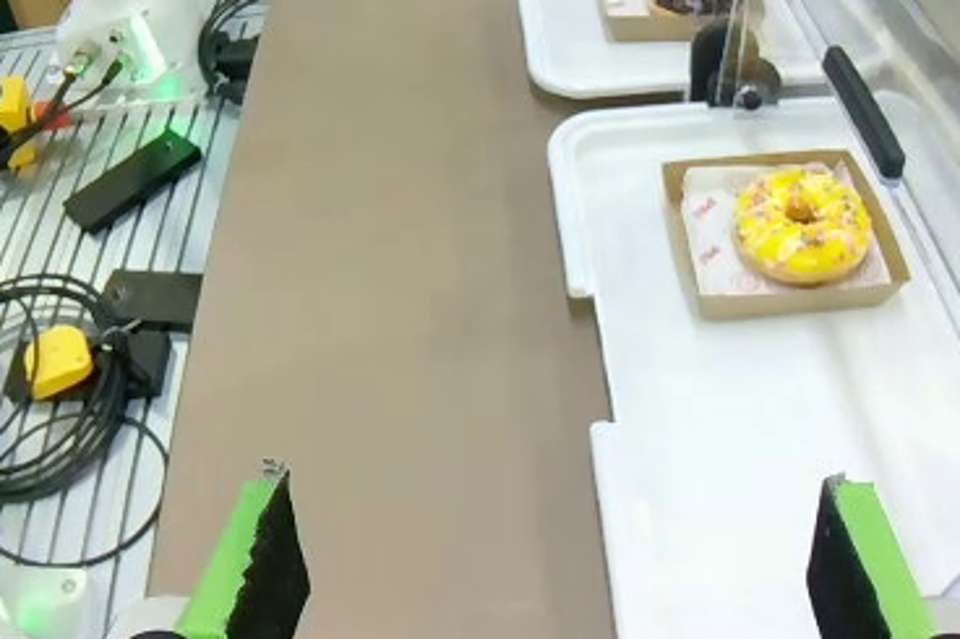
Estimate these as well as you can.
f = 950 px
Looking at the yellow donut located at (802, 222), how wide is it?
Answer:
0.091 m
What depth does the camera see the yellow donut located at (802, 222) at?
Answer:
0.616 m
